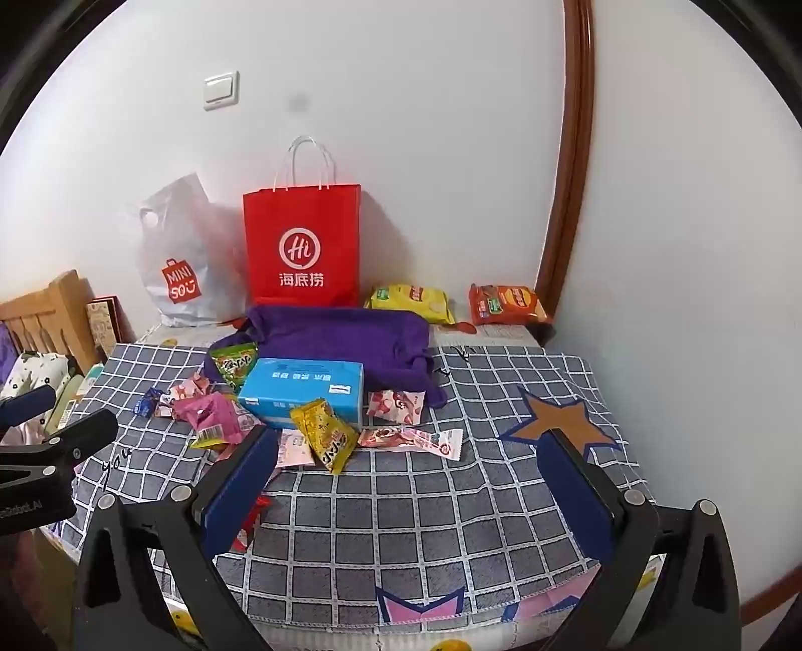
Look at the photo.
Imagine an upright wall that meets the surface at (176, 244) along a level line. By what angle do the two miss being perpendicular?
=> 78 degrees.
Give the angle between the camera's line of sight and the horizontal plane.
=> 28 degrees.
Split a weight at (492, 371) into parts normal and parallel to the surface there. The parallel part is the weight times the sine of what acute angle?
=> 0 degrees.
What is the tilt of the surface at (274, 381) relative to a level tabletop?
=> 7 degrees.
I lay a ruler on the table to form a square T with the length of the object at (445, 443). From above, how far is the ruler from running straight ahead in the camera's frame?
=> 9 degrees.
